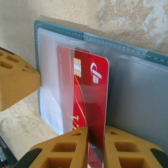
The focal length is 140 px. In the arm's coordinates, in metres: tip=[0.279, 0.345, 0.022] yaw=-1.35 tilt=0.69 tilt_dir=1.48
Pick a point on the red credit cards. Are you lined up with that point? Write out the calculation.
Red credit cards: at (91, 91)
Spot straight below the gripper: (96, 132)
Gap right in the image ≈ 0.000 m
Gap up in the image ≈ 0.031 m
Image right, in the arm's axes = (cos(yaw), sin(yaw)) = (cos(-1.35), sin(-1.35)) = (0.219, -0.976)
Image up, in the arm's axes = (-sin(yaw), cos(yaw)) = (0.976, 0.219)
Move = gap right × image right + gap up × image up = 0.000 × (0.219, -0.976) + 0.031 × (0.976, 0.219) = (0.030, 0.007) m
Goal = tip + move = (0.279, 0.345) + (0.030, 0.007) = (0.309, 0.352) m
Distance to move = √(0.030² + 0.007²) = 0.031 m
Lined up (within 0.02 m)? 0.031 ≥ 0.02, so no
